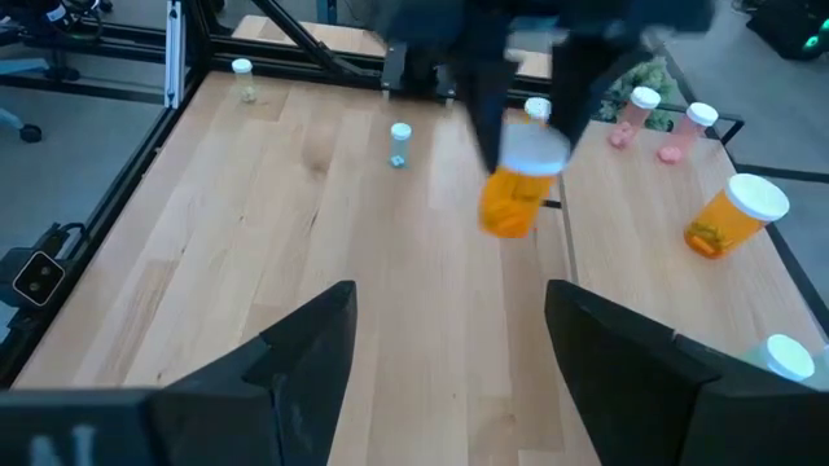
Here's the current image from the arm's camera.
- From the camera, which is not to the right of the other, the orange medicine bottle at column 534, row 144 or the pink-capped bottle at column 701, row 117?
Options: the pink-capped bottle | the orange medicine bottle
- the orange medicine bottle
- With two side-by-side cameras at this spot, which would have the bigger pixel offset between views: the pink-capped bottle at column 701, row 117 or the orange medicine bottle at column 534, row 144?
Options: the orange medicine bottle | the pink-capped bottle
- the orange medicine bottle
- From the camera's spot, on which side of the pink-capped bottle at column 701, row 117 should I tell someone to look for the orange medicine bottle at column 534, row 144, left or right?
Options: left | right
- left
